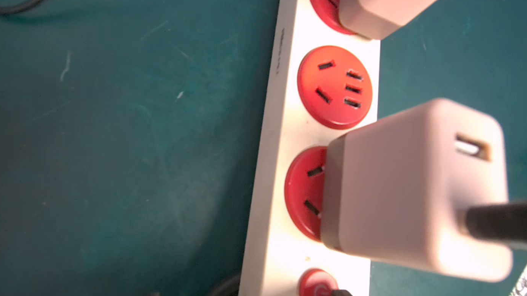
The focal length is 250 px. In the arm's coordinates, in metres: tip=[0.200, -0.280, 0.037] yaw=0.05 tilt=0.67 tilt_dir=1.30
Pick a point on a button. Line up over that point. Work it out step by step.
Button: pixel (315, 292)
Spot straight below the gripper: (246, 291)
Gap right in the picture ≈ 0.023 m
Gap up in the picture ≈ 0.002 m
Picture right, in the arm's axes = (cos(yaw), sin(yaw)) = (cos(0.05), sin(0.05)) = (0.999, 0.050)
Picture up, in the arm's axes = (-sin(yaw), cos(yaw)) = (-0.050, 0.999)
Move = gap right · picture right + gap up · picture up = 0.023 · (0.999, 0.050) + 0.002 · (-0.050, 0.999) = (0.023, 0.003) m
Target = tip + move = (0.200, -0.280) + (0.023, 0.003) = (0.223, -0.277) m
Length of the move = √(0.023² + 0.003²) = 0.023 m
Already lined up (within 0.02 m)? 0.023 ≥ 0.02, so no
